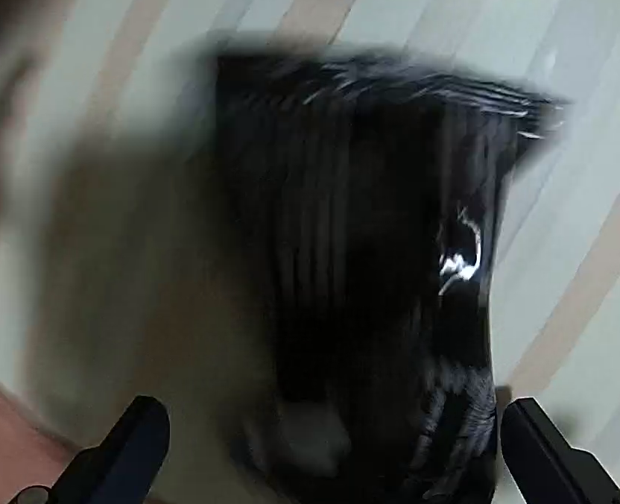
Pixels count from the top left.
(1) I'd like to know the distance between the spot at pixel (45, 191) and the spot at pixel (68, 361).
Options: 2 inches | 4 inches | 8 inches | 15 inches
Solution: 2 inches
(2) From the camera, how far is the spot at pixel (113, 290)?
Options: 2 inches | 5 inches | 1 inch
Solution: 5 inches
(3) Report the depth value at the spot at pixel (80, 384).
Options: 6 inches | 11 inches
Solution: 6 inches
